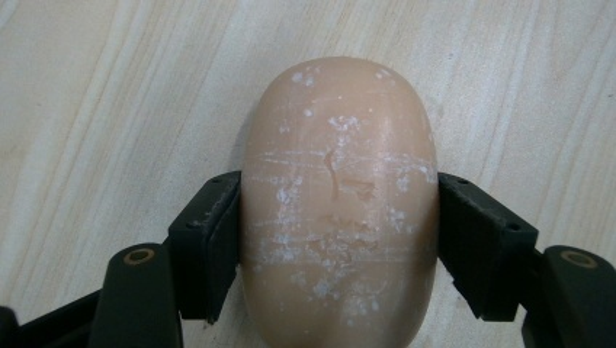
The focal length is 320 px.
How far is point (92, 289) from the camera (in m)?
0.107
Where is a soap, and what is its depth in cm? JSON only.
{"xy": [339, 197], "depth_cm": 7.3}
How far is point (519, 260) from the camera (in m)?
0.066
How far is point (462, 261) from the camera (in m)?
0.078
